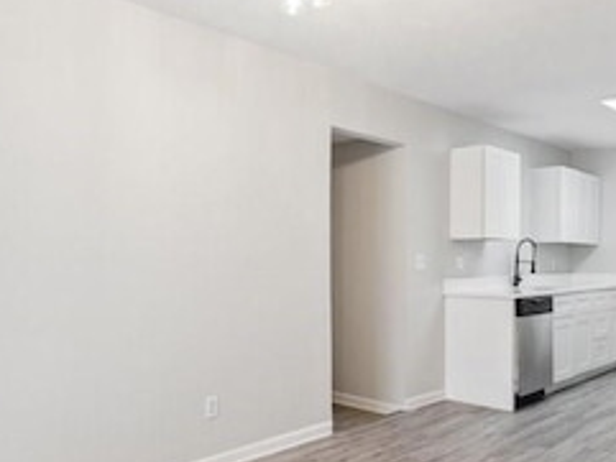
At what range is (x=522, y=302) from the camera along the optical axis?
5030mm

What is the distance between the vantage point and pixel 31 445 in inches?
113

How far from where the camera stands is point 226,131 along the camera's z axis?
12.4 ft

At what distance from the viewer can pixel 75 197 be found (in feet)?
10.3

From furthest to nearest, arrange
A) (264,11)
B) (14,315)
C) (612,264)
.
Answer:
(612,264)
(264,11)
(14,315)

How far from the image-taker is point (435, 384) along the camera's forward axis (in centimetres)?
526

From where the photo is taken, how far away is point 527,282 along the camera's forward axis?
6443mm

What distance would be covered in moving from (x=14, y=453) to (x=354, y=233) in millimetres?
3193

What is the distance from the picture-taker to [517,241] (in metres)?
6.16

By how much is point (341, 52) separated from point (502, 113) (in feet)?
6.94

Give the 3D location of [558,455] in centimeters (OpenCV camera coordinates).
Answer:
(152, 137, 371)

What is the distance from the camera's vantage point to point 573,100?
5.10 meters

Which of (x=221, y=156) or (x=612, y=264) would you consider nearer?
(x=221, y=156)

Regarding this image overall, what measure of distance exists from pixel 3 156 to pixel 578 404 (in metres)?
4.48

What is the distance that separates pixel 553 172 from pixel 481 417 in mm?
2878

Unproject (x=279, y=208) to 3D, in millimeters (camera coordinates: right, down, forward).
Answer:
(-158, -123, 4061)

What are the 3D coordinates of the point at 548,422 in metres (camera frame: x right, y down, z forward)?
(1.76, 1.41, 4.50)

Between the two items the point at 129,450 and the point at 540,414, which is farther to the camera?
the point at 540,414

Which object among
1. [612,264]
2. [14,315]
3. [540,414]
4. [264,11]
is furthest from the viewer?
[612,264]

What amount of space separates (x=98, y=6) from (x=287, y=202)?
1.52 meters

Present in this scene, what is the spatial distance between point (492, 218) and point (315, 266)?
6.20ft

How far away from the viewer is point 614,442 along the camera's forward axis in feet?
13.0

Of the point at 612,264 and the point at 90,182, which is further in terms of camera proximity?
the point at 612,264
